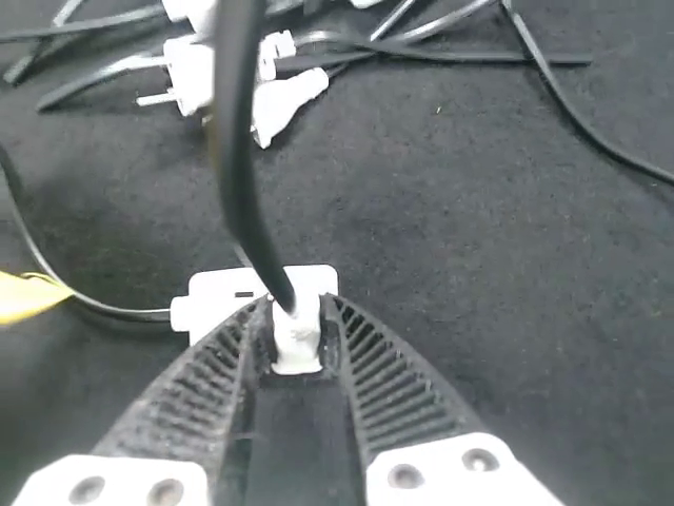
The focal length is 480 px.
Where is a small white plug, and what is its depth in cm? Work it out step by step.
Location: (277, 99)
Opposite edges: (266, 82), (295, 112)
Size in the image = √((295 − 266)² + (112 − 82)²) = 42 px
Physical size ≈ 1.6 cm
Depth = focal length × physical size / size in the image = 480 × 1.6 / 42 = 18.3 cm
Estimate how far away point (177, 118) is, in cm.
19.1
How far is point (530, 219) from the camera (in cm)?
18.4
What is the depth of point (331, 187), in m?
0.185
